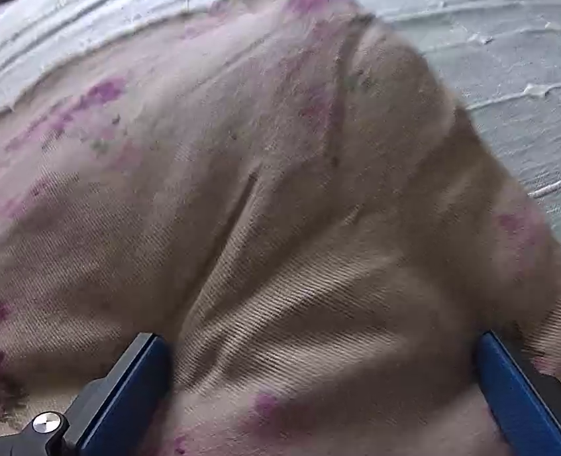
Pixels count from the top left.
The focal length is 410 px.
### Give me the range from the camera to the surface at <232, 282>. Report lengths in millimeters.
around 117mm

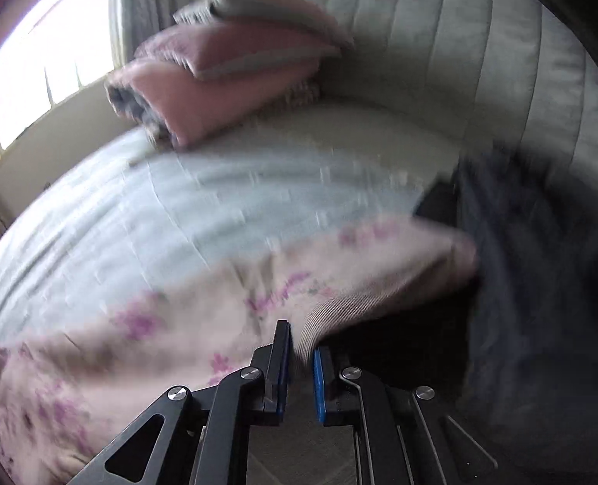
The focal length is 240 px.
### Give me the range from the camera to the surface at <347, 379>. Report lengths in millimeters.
around 67mm

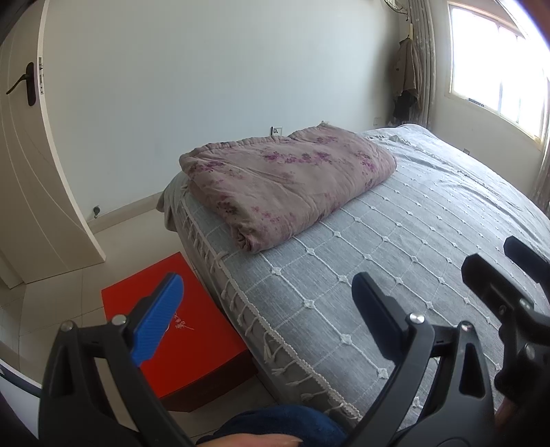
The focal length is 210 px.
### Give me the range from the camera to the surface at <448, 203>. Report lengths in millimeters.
around 473mm

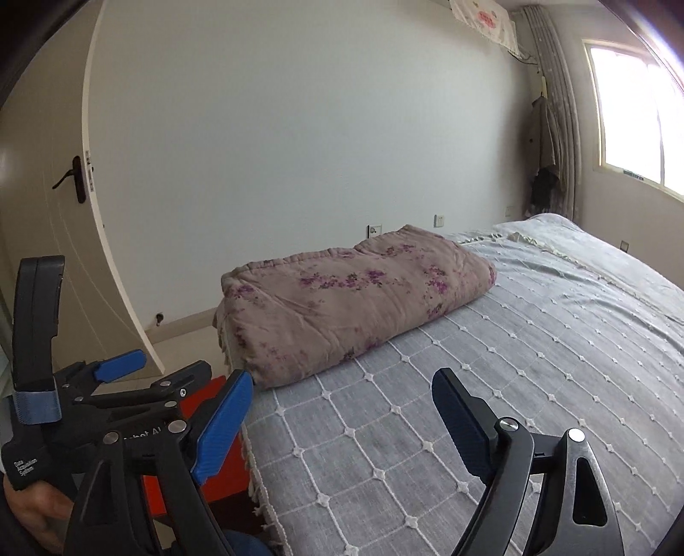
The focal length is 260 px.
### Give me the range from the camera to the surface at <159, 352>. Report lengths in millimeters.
around 1147mm

